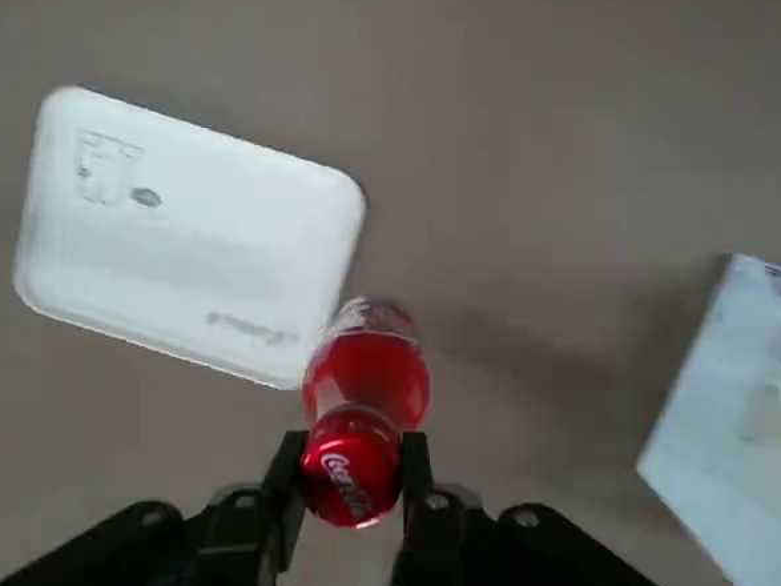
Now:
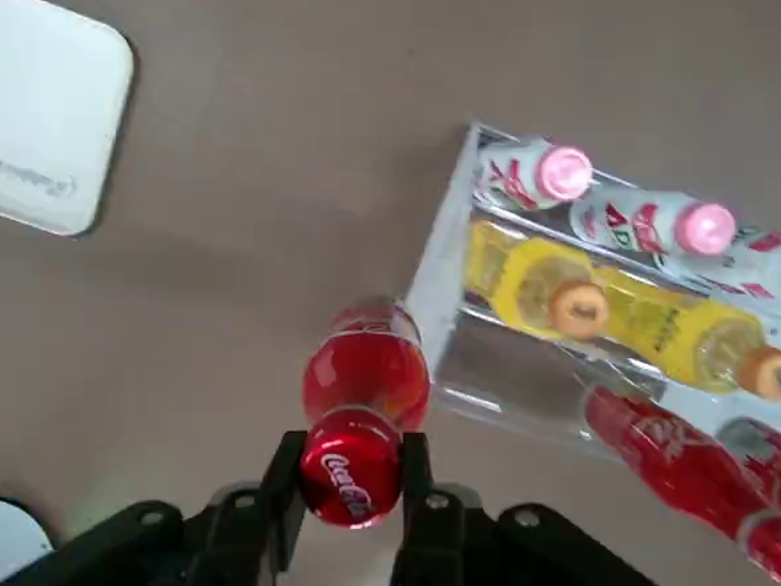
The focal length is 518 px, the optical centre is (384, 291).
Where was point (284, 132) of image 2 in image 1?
[519, 274]
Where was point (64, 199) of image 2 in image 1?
[284, 349]
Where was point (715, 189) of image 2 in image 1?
out of view
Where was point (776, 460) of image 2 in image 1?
out of view
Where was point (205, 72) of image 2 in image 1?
[436, 214]
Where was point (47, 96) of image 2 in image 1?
[269, 247]
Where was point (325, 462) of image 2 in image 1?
moved
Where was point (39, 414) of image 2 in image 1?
hidden
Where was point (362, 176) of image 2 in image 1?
[603, 317]
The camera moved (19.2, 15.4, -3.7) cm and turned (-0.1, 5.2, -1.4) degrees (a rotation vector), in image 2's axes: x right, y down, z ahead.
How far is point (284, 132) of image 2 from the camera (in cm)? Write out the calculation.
Same point in image 1: (519, 274)
Lens distortion: small
Corrected for the turn = (519, 274) rotated by (0.1, -5.2, 1.4) degrees = (470, 276)
Disparity in x = 470 − 284 = 186 px
Pixels from centre = 470 − 384 = 86 px
Depth = (focal length × move right − pixels from centre × move ahead) ÷ disparity = (518 × 19.2 − 86 × (-3.7)) ÷ 186 = (9945.6 − (-318.2)) ÷ 186 = 10263.8 ÷ 186 = 55.2 cm
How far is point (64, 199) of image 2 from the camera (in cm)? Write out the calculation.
Same point in image 1: (284, 349)
Lens distortion: small
Corrected for the turn = (284, 349) rotated by (0.1, -5.2, 1.4) degrees = (233, 346)
Disparity in x = 233 − 64 = 169 px
Pixels from centre = 233 − 384 = -151 px
Depth = (focal length × move right − pixels from centre × move ahead) ÷ disparity = (518 × 19.2 − (-151) × (-3.7)) ÷ 169 = (9945.6 − 558.7) ÷ 169 = 9386.9 ÷ 169 = 55.5 cm
